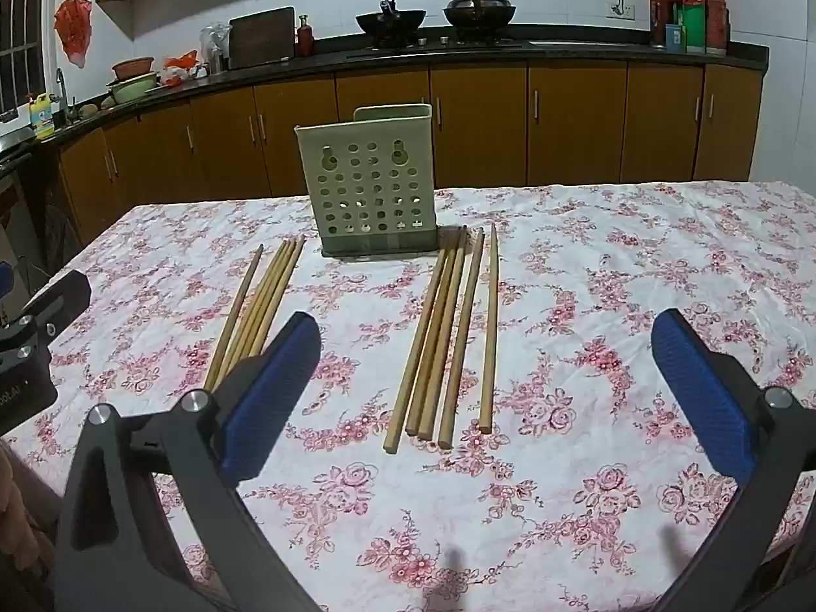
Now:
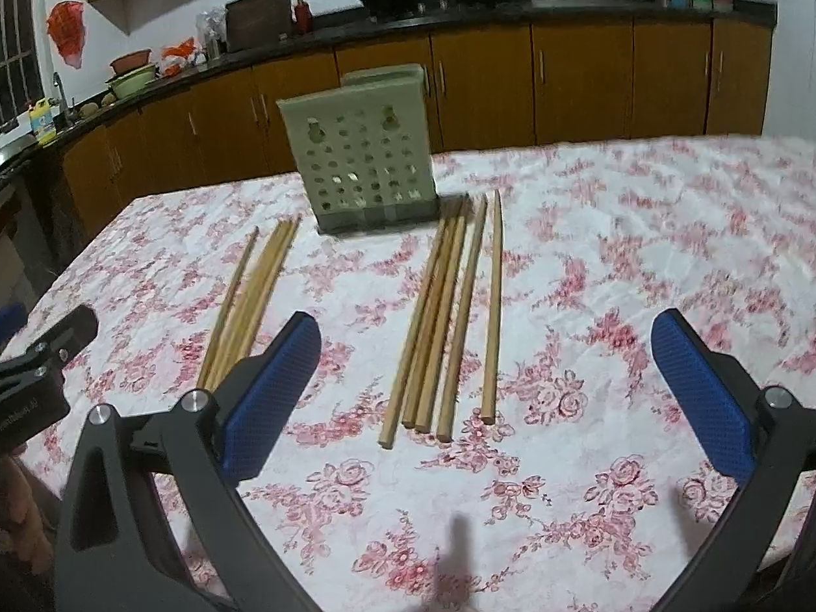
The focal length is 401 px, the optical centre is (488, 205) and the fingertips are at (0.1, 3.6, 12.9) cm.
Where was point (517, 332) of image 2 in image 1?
[512, 354]
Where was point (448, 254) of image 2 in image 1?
[448, 281]
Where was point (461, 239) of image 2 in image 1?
[460, 268]
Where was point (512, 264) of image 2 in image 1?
[507, 293]
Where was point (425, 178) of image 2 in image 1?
[428, 210]
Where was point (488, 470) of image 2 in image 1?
[485, 474]
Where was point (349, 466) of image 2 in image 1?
[354, 469]
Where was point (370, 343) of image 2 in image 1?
[374, 359]
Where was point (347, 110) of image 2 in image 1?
[360, 141]
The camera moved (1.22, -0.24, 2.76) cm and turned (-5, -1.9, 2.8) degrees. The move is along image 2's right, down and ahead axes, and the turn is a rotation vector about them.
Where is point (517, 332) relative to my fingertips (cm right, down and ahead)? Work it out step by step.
Same point in image 1: (512, 354)
Lens distortion: too large to triangulate
Depth by eye ≈ 26.5 cm
Right of the camera ≈ 2.0 cm
Down from the camera ≈ 8.8 cm
From the fingertips = (right, down, depth) − fingertips = (2.0, 8.8, 26.5) − (0.1, 3.6, 12.9) = (1.9, 5.2, 13.6) cm
Between the fingers? no
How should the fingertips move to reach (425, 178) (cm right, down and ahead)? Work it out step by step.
Same point in image 1: (428, 210)
Lens distortion: small
Without the rotation = (428, 210) rotated by (5, 1.9, -2.8) degrees = (441, 178)
Parallax in x = 441 − 425 = 16 px
Pixels from centre = 441 − 488 = -47 px
Depth = (focal length × move right − pixels from centre × move ahead) / parallax = (401 × 1.22 − (-47) × 2.76) / 16 = (489.22 − (-129.72)) / 16 = 618.94 / 16 = 38.7 cm
Right of the camera = (x − centre x) × depth / focal length = (425 − 488) × 38.7 / 401 = -6.1 cm
Down from the camera = (y − centre y) × depth / focal length = (178 − 205) × 38.7 / 401 = -2.6 cm
From the fingertips = (right, down, depth) − fingertips = (-6.1, -2.6, 38.7) − (0.1, 3.6, 12.9) = (-6.2, -6.2, 25.8) cm
Between the fingers? no
